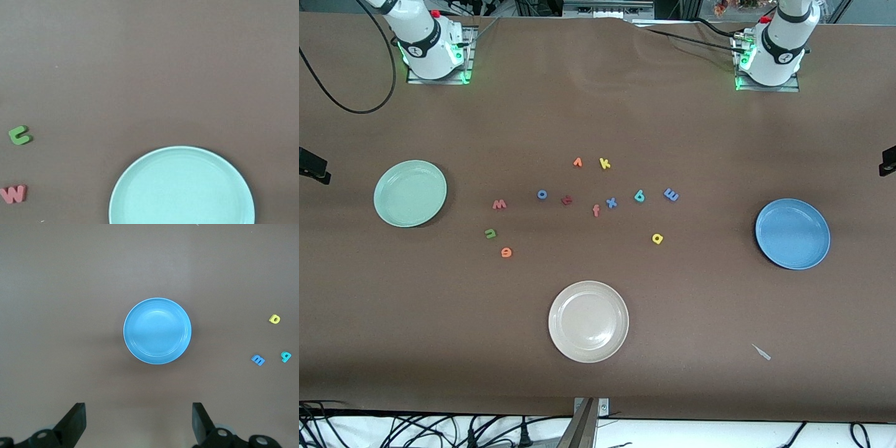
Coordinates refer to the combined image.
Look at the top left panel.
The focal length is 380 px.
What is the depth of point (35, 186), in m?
0.538
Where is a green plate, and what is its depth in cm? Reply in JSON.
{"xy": [181, 215], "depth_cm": 53.3}
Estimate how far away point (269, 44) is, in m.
0.495
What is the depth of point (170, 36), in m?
0.497
